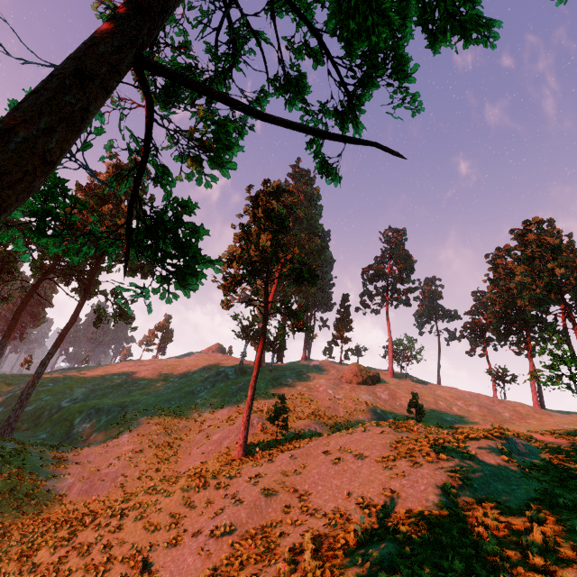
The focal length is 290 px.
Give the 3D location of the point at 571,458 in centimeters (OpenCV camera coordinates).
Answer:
(1342, 807, 1370)

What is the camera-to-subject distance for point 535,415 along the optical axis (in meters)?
38.9

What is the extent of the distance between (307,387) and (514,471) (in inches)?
1179

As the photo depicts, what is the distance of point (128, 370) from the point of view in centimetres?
4991

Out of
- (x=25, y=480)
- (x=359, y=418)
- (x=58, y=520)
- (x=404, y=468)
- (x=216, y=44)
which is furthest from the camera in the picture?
(x=359, y=418)

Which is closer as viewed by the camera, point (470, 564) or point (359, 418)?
point (470, 564)

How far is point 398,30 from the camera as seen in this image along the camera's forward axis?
5996 mm

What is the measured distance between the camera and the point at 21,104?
2.46 metres

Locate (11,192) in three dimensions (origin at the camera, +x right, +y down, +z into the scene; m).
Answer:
(-2.14, -0.74, 2.23)

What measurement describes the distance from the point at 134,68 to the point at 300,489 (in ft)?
55.7

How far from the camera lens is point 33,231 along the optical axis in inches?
141

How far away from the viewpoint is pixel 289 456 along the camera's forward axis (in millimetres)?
17281

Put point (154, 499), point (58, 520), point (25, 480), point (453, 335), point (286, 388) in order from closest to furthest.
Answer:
point (154, 499) < point (58, 520) < point (25, 480) < point (286, 388) < point (453, 335)

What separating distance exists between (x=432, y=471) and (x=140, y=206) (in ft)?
46.0

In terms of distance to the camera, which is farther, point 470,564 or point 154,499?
point 154,499

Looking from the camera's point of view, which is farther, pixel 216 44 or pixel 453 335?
pixel 453 335

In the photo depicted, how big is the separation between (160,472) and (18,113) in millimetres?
27762

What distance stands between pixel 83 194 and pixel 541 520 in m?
52.0

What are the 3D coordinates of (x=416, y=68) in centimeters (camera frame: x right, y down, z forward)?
(281, -482, 631)

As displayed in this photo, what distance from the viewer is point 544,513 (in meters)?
8.98

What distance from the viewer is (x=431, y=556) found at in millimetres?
7703

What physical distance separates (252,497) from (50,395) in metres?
39.1

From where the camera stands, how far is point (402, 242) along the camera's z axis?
71500 millimetres
